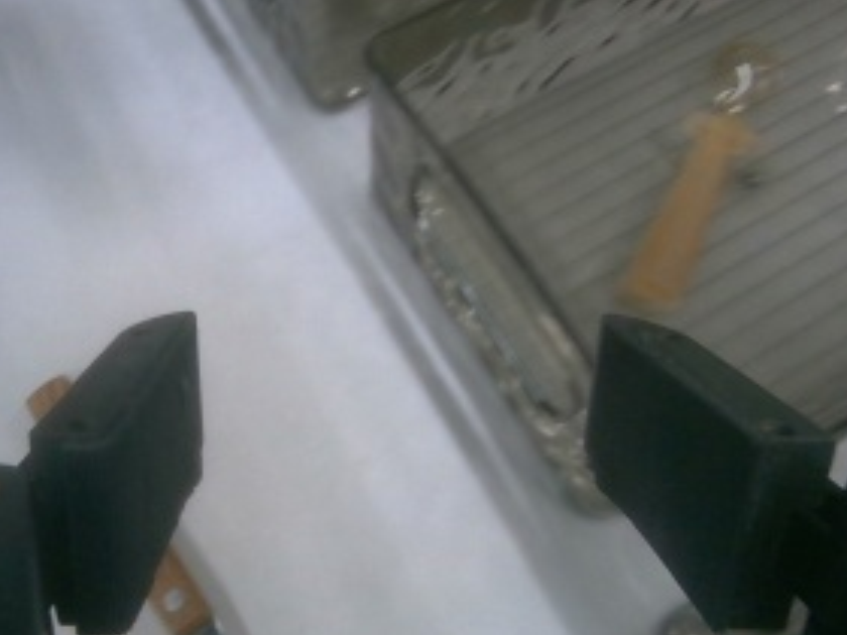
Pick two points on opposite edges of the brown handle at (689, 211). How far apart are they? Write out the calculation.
True size ≈ 8.1 cm
Edges: (643, 306), (736, 116)
Apparent size = √((736 − 643)² + (306 − 116)²) = 212 px
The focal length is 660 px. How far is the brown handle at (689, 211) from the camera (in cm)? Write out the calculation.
Distance from the camera = focal length × true size / apparent size = 660 × 8.1 / 212 = 25.2 cm
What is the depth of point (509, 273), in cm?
17.4
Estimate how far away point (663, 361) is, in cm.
8.2
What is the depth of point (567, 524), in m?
0.22
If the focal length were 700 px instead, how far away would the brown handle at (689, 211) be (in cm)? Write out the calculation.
Distance from the camera = focal length × true size / apparent size = 700 × 8.1 / 212 = 26.7 cm
